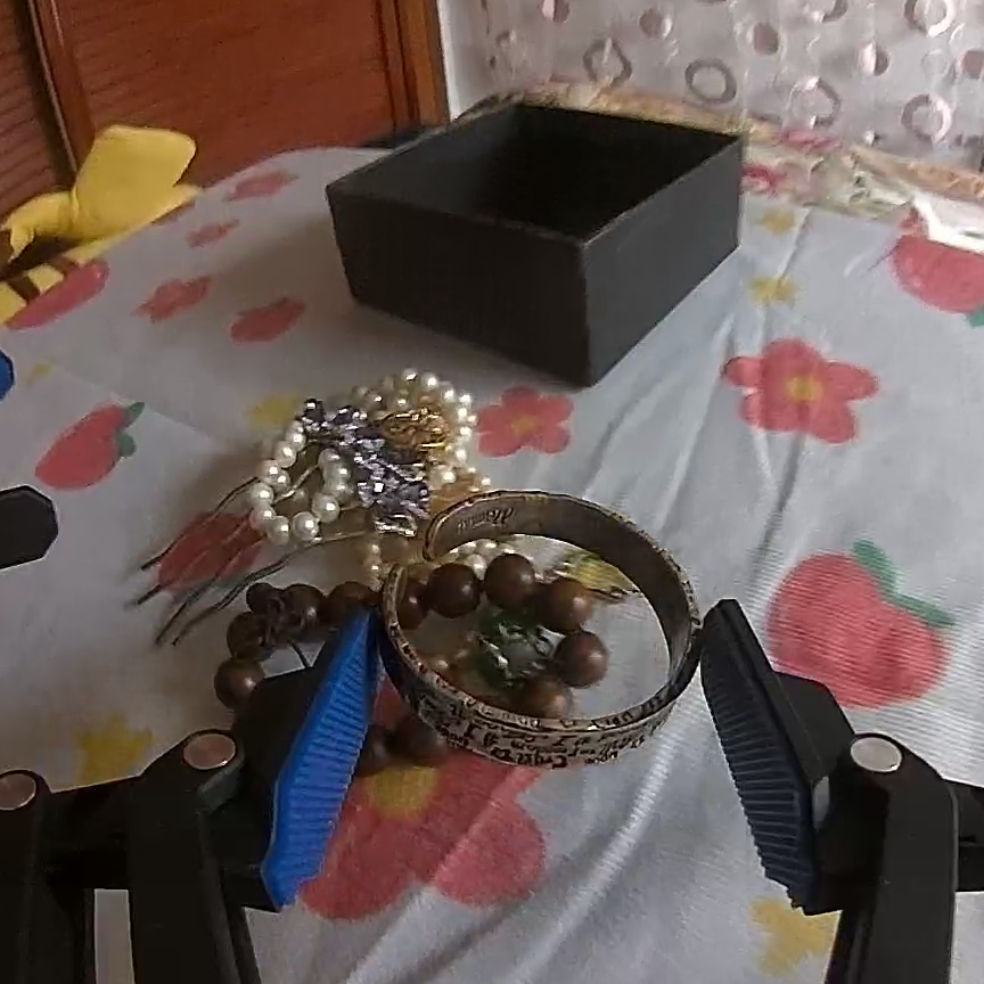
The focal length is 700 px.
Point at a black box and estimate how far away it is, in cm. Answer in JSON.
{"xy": [542, 236], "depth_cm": 20.8}
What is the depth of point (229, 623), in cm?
16.5
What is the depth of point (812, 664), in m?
0.16
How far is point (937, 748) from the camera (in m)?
0.13
